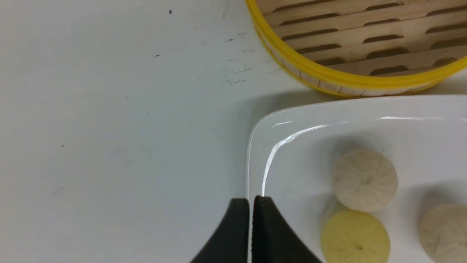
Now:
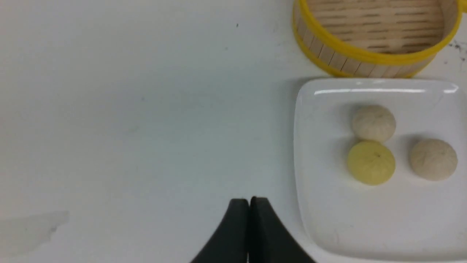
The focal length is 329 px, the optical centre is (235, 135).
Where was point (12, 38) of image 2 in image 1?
out of view
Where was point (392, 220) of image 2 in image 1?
out of view
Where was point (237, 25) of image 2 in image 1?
[172, 14]
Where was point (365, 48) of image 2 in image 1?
[359, 46]
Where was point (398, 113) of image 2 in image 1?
[409, 150]
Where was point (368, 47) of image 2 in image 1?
[364, 44]
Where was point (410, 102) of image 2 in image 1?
[432, 129]
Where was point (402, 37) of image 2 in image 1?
[427, 17]
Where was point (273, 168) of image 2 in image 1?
hidden
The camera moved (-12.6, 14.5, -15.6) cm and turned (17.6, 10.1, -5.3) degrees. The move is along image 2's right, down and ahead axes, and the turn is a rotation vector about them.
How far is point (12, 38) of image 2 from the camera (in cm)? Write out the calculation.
Match in image 1: out of view, so can't triangulate
Depth ≈ 50.9 cm
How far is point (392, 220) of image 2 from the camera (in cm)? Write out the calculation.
Match in image 1: out of view, so can't triangulate
Depth ≈ 39.8 cm
